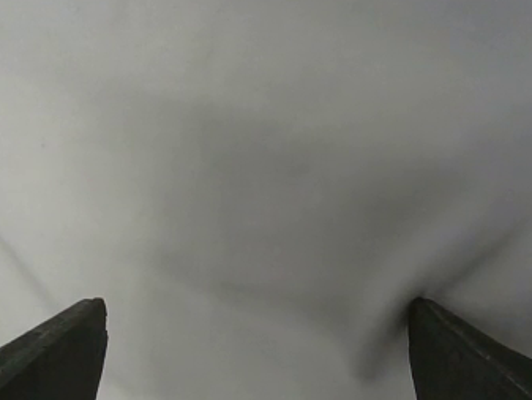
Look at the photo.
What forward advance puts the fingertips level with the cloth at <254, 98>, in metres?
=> The fingertips would come level with the cloth at <254, 98> after a forward move of 0.036 metres.
